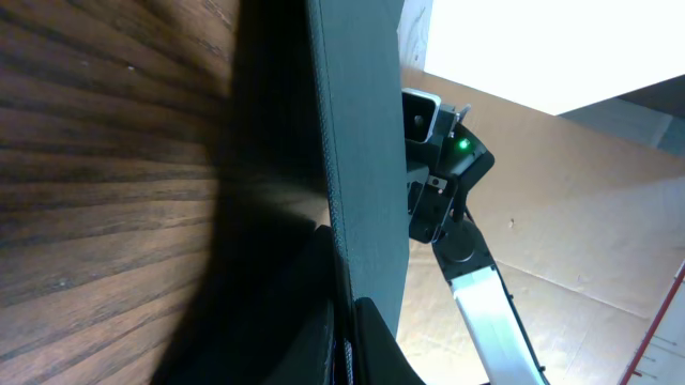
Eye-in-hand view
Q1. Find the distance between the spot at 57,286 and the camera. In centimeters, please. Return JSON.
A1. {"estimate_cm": 7.0}

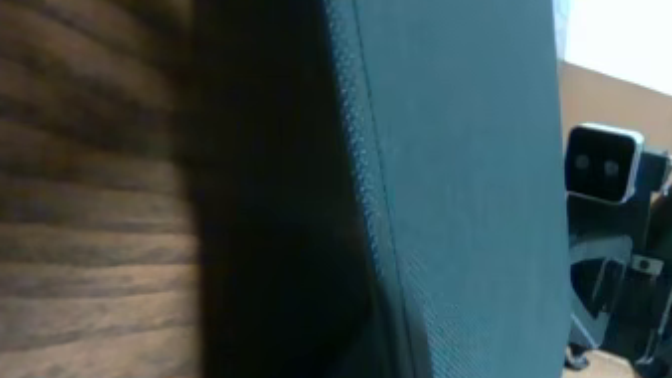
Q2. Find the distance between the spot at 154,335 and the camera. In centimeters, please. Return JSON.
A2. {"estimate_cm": 12.0}

